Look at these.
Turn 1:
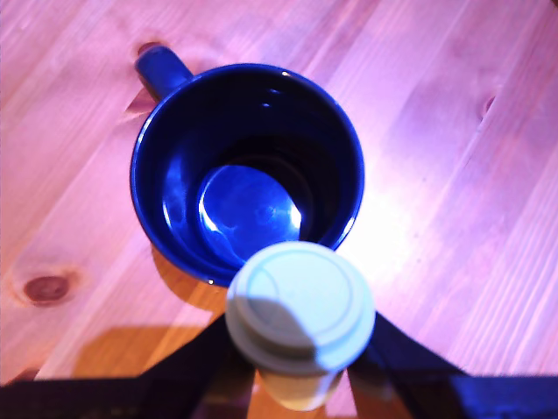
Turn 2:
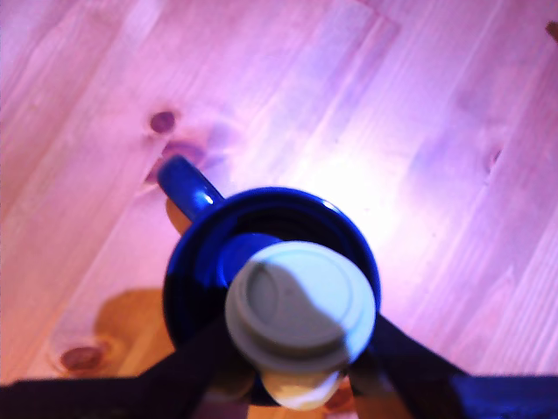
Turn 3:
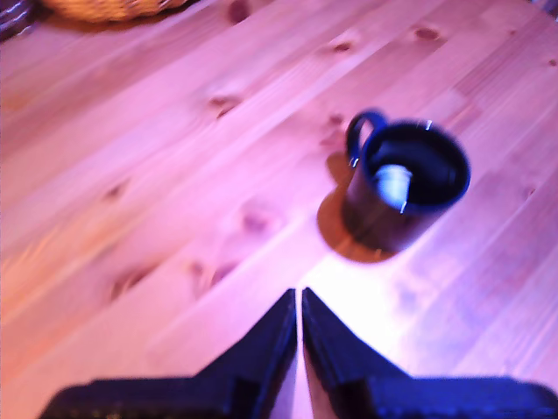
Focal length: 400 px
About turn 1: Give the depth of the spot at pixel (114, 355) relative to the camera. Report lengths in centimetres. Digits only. 22
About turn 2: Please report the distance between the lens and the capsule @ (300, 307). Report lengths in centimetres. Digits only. 8
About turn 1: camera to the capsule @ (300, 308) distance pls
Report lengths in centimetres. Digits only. 8
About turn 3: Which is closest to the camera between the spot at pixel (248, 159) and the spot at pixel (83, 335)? spot at pixel (83, 335)
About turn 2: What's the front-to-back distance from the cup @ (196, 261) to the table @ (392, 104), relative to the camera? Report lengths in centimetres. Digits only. 9
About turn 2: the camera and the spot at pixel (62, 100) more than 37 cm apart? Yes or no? no
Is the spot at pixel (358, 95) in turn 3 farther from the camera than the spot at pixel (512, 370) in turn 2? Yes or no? yes
